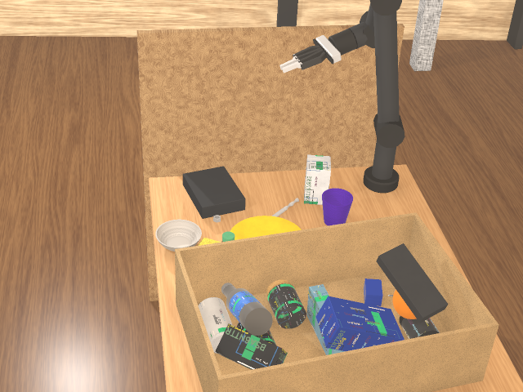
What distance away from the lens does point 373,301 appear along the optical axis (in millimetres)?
2000

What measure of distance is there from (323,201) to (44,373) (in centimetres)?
113.3

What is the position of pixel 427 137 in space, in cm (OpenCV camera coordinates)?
(79.6, -28.0, 399.8)

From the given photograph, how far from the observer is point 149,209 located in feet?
9.04

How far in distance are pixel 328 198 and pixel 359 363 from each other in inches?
26.87

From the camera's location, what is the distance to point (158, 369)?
2.73m

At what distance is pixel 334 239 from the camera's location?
2001 millimetres

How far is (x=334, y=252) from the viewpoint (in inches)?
79.78

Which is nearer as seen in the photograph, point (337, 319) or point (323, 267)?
point (337, 319)

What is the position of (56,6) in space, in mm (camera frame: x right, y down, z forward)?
(-1132, -1051, 4616)

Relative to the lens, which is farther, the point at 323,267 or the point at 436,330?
the point at 323,267

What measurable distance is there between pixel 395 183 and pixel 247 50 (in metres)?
0.59

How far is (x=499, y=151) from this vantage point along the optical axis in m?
3.92

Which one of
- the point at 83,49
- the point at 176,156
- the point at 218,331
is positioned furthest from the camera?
the point at 83,49

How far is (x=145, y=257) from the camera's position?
10.453 ft

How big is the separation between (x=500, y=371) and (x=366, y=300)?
13.58 inches

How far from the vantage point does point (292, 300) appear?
1.91 m
